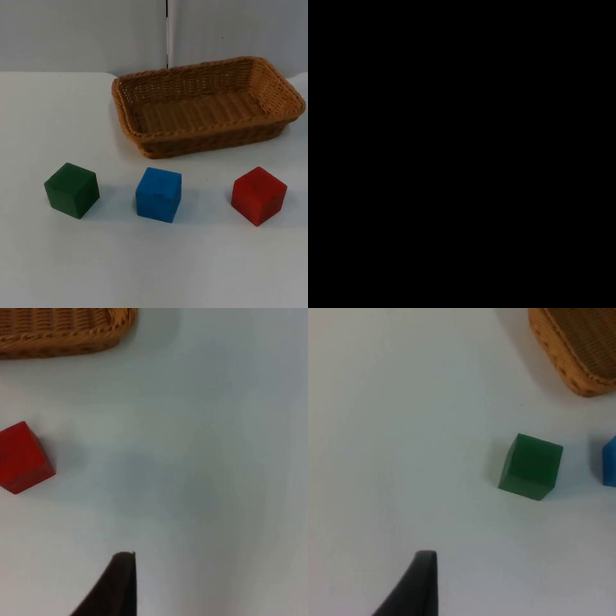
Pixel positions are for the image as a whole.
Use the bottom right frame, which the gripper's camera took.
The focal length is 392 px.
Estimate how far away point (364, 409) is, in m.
0.464
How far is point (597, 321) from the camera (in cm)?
53.2
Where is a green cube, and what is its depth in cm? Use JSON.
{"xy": [531, 466], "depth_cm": 40.0}
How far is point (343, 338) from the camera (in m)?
0.500
